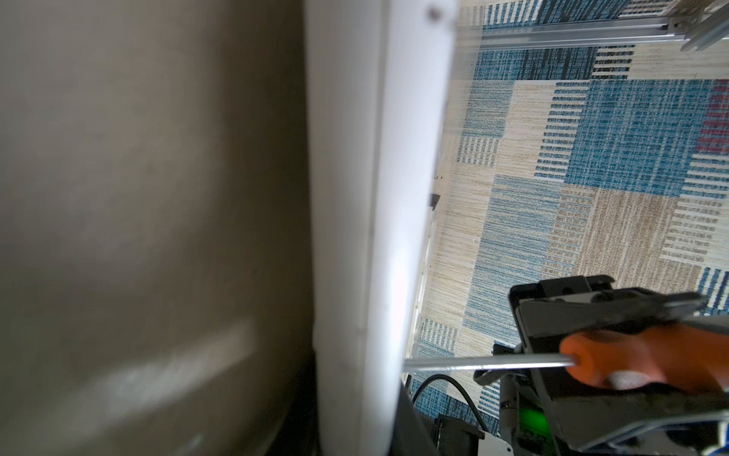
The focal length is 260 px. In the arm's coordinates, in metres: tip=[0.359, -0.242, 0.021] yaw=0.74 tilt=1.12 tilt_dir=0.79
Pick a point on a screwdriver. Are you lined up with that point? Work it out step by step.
Screwdriver: at (650, 363)
Where the gripper would land if lowered straight down: (324, 357)
Offset right in the picture: about 0.058 m
Offset up in the picture: about -0.005 m
Picture right, in the arm's axes = (cos(yaw), sin(yaw)) = (cos(0.74), sin(0.74)) = (0.738, 0.674)
Picture up, in the arm's axes = (-sin(yaw), cos(yaw)) = (-0.674, 0.738)
Move = offset right * picture right + offset up * picture up = 0.058 * (0.738, 0.674) + (-0.005) * (-0.674, 0.738) = (0.046, 0.035) m
New position = tip + move = (0.359, -0.242) + (0.046, 0.035) = (0.405, -0.207) m
Distance to move = sqrt(0.046^2 + 0.035^2) = 0.058 m
Lined up (within 0.02 m)? 0.058 >= 0.02, so no
